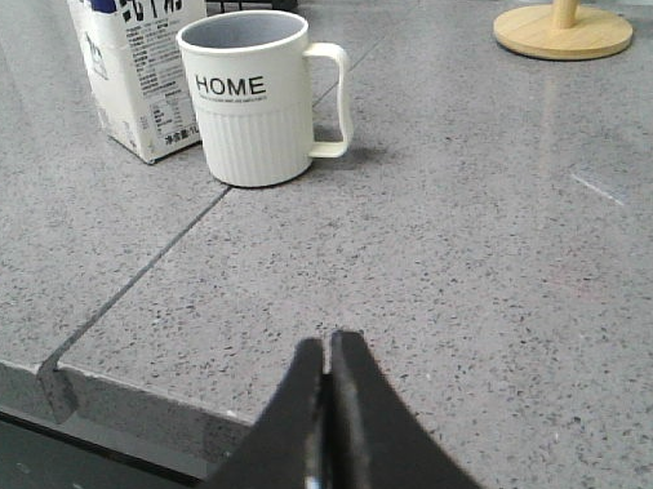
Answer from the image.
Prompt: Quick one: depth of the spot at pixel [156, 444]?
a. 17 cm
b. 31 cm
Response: b. 31 cm

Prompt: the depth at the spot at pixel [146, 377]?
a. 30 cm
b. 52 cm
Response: a. 30 cm

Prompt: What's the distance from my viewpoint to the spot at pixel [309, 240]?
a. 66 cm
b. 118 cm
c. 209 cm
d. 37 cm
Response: d. 37 cm

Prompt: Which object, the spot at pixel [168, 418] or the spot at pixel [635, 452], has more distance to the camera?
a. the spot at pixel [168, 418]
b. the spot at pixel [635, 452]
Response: a. the spot at pixel [168, 418]

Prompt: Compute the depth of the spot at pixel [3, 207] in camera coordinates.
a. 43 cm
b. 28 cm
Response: a. 43 cm

